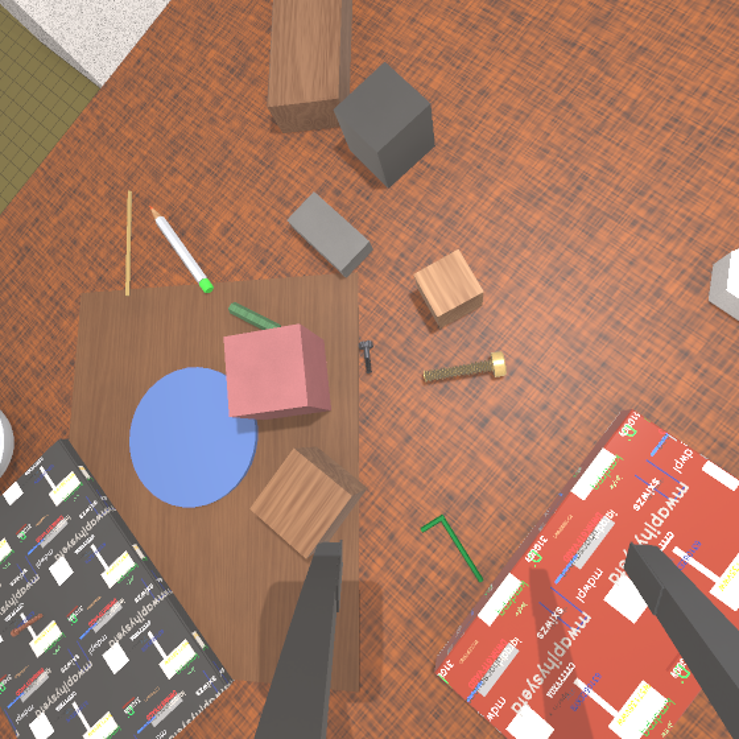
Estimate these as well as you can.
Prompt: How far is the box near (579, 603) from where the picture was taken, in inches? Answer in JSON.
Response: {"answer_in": 9.9}

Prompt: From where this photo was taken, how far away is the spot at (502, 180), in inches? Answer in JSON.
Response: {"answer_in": 12.3}

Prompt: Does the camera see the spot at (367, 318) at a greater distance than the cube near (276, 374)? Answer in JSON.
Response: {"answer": true}

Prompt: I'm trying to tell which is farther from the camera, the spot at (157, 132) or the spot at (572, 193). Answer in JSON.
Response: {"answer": "spot at (157, 132)"}

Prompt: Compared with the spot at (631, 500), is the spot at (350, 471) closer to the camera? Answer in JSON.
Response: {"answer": false}

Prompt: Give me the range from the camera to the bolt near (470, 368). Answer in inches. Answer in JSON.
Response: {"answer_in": 11.4}

